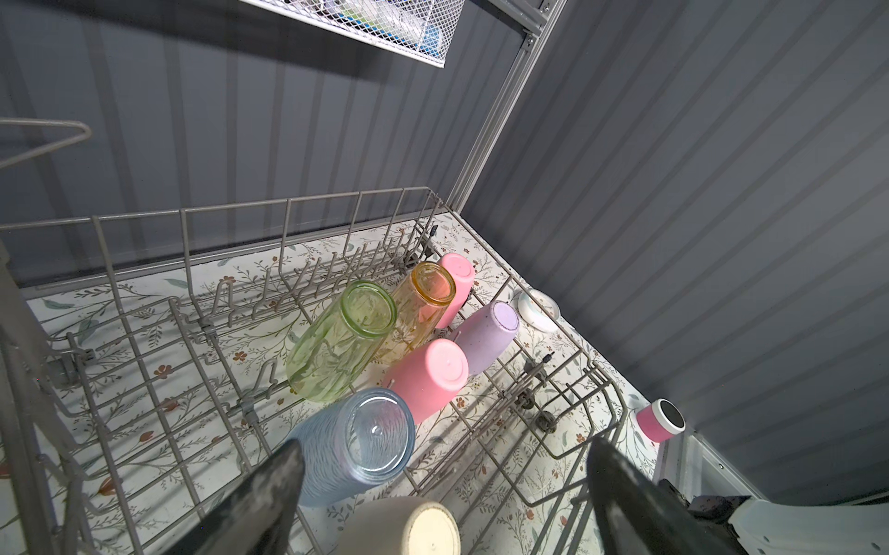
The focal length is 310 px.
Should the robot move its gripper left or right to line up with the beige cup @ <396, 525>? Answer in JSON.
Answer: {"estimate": "left"}
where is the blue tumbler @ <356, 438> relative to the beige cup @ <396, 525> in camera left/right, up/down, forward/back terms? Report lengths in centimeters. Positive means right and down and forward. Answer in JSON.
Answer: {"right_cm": -2.8, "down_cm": -6.7, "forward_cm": -0.9}
